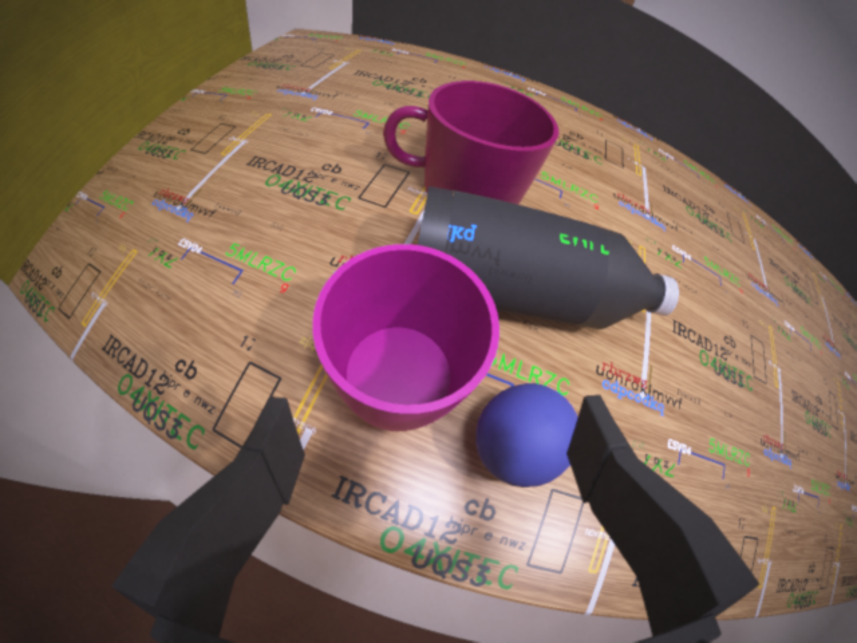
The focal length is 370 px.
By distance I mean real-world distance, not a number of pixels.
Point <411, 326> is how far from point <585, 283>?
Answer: Around 10.8 centimetres
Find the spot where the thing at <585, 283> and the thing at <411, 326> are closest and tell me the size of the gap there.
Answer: Around 0.7 centimetres
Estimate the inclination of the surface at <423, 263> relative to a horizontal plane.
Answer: Around 89°
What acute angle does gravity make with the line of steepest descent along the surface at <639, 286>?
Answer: Around 45°
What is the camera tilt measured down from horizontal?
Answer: Around 62°
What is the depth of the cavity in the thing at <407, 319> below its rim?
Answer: Around 7.3 centimetres
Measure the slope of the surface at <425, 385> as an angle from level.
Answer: Around 0°
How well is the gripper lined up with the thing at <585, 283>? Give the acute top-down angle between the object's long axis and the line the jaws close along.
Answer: Around 7°
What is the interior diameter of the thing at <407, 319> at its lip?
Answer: Around 7.2 centimetres
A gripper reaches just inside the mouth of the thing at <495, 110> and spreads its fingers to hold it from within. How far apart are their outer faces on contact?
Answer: Around 9.0 centimetres
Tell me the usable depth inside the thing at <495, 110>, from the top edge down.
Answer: Around 7.8 centimetres
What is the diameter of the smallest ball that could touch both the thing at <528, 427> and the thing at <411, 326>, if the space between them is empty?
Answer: Around 1.4 centimetres
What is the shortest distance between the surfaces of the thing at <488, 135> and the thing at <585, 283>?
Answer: Around 1.8 centimetres
